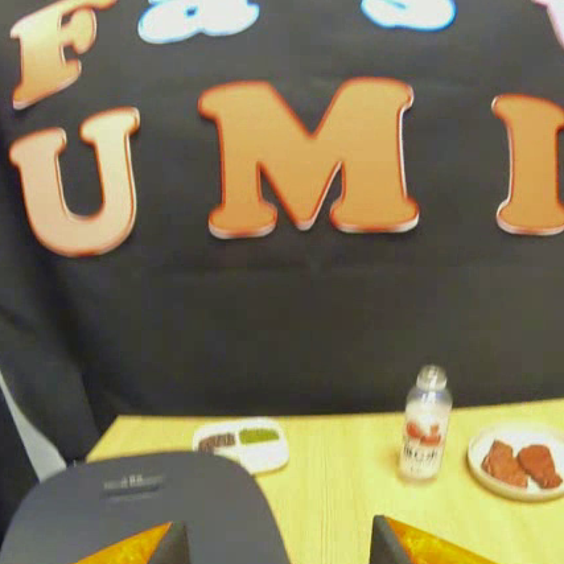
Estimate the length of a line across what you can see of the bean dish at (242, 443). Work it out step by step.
Real size ≈ 17.3 cm
Edges: (192, 446), (288, 446)
Size in the image = 288 − 192 = 96 px
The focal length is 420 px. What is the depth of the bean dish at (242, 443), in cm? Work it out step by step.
Distance from the camera = focal length × real size / size in the image = 420 × 17.3 / 96 = 75.7 cm
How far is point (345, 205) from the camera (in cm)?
65.7
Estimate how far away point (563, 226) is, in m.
0.58
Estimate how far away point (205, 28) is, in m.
0.55
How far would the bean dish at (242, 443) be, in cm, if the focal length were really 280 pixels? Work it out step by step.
Distance from the camera = focal length × real size / size in the image = 280 × 17.3 / 96 = 50.5 cm
